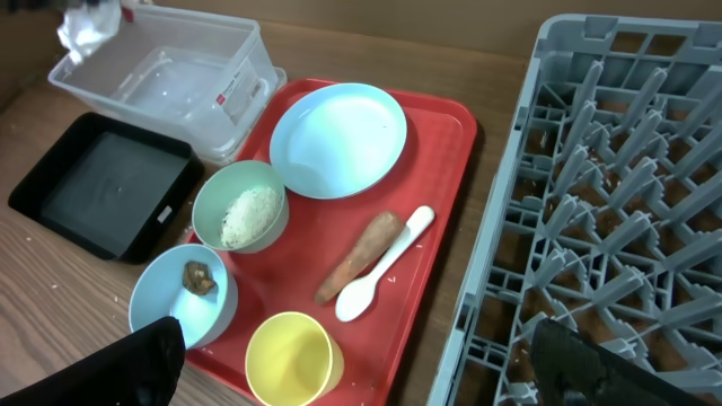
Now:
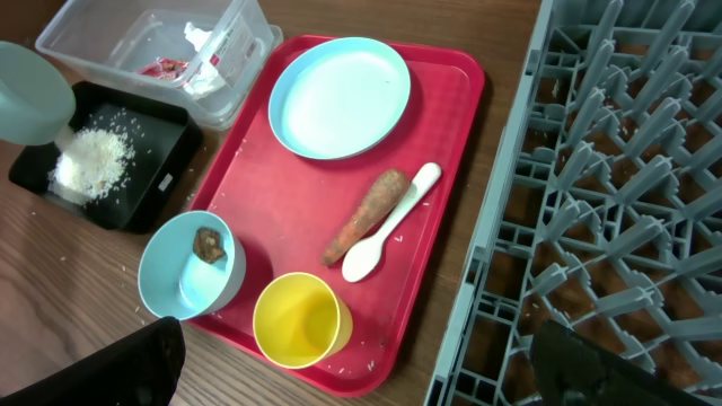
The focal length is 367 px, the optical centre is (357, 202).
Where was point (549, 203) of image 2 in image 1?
[538, 250]
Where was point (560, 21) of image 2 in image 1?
[547, 78]
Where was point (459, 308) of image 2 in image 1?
[450, 352]
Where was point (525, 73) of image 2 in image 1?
[514, 126]
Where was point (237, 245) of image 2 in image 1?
[230, 280]
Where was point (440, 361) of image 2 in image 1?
[430, 404]
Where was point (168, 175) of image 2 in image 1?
[168, 207]
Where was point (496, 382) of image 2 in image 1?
out of view
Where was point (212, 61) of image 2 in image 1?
[218, 100]
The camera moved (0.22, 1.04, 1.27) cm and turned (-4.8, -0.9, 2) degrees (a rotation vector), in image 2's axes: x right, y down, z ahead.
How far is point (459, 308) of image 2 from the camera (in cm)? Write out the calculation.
Match in image 1: (450, 352)
Lens distortion: small
Without the rotation = (450, 352) rotated by (4.8, 0.9, -2) degrees = (458, 314)
Shift in y = 314 - 308 = 6 px, too small to triangulate
Depth by eye ~ 25.7 cm
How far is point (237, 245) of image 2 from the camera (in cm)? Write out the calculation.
Match in image 1: (230, 280)
Lens distortion: small
Without the rotation = (230, 280) rotated by (4.8, 0.9, -2) degrees = (240, 252)
Shift in y = 252 - 245 = 7 px, too small to triangulate
Depth by eye ~ 39.8 cm
